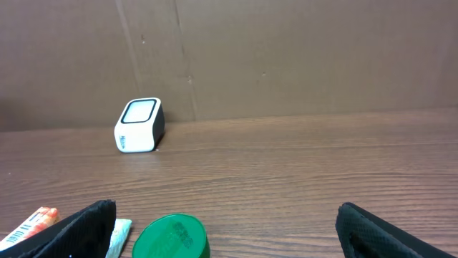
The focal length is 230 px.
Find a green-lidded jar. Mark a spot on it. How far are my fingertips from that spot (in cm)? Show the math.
Where the fingertips would meet: pixel (226, 213), depth ≈ 9.5 cm
Green-lidded jar: pixel (172, 239), depth ≈ 20.7 cm
Forward = object depth − fingertip depth = 20.7 − 9.5 = 11.2 cm
Right of the fingertips ≈ -4.8 cm
Down from the fingertips ≈ 6.4 cm
Total distance = √(forward² + right² + down²) = √(11.2² + (-4.8)² + 6.4²) = 13.8 cm
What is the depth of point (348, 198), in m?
0.335
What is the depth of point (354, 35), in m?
0.518
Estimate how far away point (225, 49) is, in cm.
56.3
